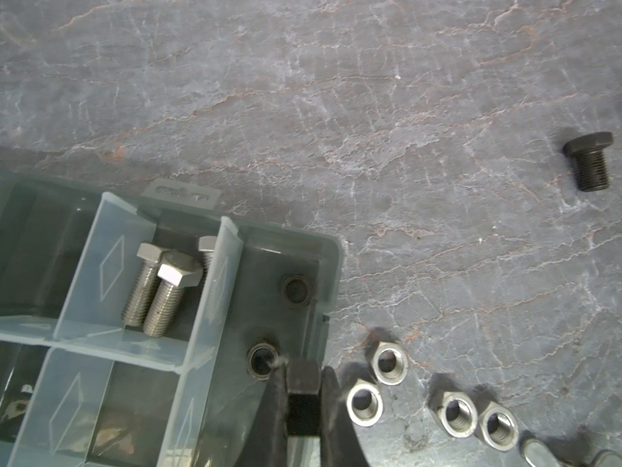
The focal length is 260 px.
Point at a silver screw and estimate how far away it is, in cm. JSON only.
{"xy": [151, 253], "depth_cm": 16.3}
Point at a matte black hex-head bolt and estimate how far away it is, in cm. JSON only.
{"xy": [586, 148], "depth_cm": 20.0}
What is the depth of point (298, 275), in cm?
18.1
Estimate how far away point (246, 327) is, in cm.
17.9
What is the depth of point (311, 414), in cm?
8.4
